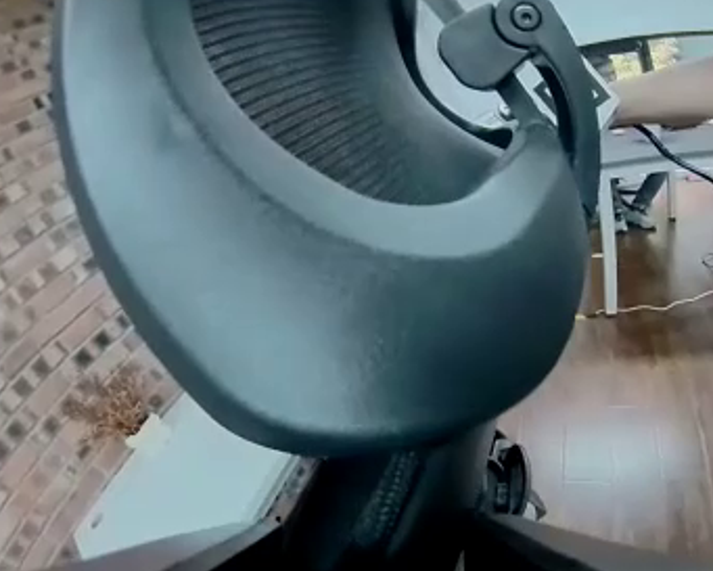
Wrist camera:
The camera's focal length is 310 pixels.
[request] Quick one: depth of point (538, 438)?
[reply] Around 965 mm.
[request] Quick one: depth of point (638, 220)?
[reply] Around 1792 mm.
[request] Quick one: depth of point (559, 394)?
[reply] Around 1079 mm.
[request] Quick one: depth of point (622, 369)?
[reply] Around 1009 mm.
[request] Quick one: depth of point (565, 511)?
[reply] Around 688 mm.
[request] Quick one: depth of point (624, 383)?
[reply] Around 949 mm.
